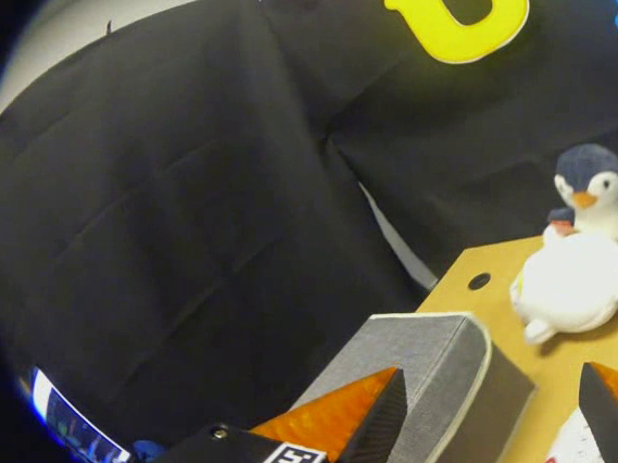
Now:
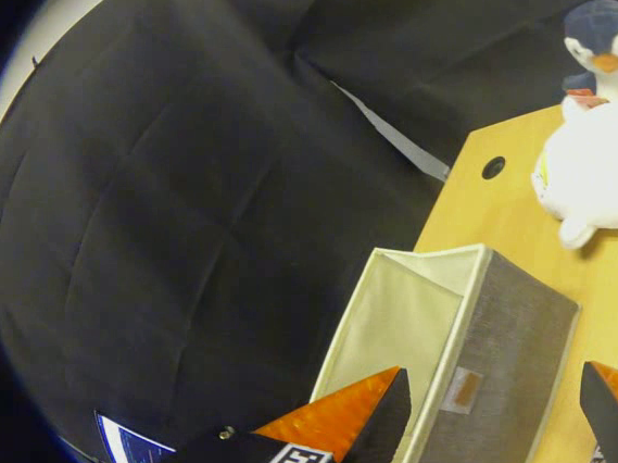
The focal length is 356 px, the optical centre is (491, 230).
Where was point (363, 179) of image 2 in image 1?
[359, 268]
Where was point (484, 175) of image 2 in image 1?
[470, 287]
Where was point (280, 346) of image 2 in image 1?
[241, 394]
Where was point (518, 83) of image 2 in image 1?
[515, 208]
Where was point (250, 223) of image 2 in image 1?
[247, 277]
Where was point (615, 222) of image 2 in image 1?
[572, 325]
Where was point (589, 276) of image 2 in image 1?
[545, 367]
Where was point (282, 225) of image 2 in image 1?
[276, 288]
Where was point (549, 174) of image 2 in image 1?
[524, 284]
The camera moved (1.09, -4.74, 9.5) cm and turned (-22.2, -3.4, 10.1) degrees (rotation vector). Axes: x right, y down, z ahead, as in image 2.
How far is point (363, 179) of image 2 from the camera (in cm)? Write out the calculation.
Same point in image 1: (359, 268)
Lens distortion: too large to triangulate
Estimated depth ≈ 96.3 cm
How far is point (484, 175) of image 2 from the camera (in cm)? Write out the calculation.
Same point in image 1: (470, 287)
Lens distortion: too large to triangulate
Estimated depth ≈ 67.2 cm
